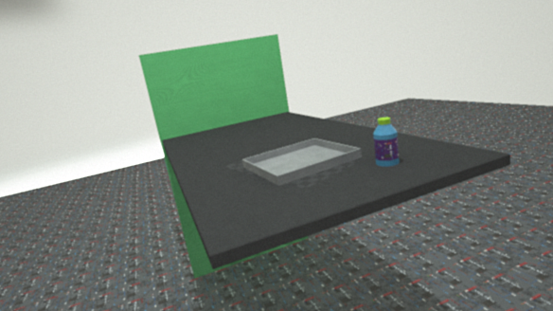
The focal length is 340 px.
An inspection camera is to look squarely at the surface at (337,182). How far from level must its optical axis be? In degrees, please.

90 deg

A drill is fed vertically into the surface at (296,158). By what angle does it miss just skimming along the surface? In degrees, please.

90 deg

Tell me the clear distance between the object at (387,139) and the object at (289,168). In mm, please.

62 mm

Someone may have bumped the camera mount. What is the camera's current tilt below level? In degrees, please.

16 deg

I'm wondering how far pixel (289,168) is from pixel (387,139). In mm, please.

282 mm

